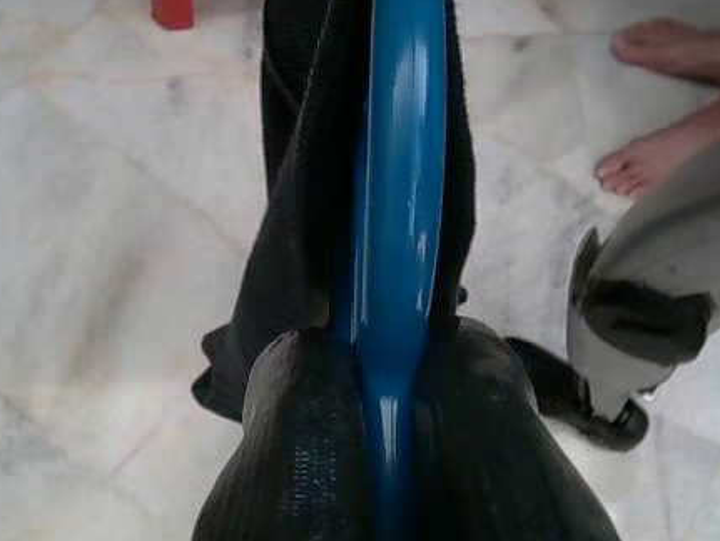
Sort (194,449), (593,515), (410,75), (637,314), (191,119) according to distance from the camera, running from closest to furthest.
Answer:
(593,515) → (410,75) → (637,314) → (194,449) → (191,119)

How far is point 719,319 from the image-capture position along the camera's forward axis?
1.497ft

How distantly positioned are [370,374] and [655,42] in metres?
1.042

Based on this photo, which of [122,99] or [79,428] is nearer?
[79,428]

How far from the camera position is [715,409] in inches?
31.16

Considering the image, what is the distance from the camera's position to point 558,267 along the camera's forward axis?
874 mm

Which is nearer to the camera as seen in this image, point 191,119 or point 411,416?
point 411,416

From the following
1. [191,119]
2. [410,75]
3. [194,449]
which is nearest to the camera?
[410,75]

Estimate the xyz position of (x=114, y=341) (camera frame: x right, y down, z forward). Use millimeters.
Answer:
(-293, 85, 789)

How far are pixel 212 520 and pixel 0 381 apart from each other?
2.707 feet

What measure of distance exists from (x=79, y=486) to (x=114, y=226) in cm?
31.8

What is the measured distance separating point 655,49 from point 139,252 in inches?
29.66

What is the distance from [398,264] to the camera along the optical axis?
0.078 m

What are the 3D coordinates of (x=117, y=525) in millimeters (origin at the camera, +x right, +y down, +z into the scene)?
(-268, 282, 718)

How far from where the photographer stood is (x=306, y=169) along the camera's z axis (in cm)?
10.0

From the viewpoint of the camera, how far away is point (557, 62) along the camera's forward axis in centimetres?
97.9

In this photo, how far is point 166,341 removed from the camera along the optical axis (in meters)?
0.791

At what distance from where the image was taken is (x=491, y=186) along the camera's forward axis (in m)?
0.908

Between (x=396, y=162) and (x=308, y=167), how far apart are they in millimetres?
23

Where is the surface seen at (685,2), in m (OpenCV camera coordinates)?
(0.468, -0.385, 1.024)

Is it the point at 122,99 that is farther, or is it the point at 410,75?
the point at 122,99

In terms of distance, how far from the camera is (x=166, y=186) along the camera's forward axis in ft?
2.828
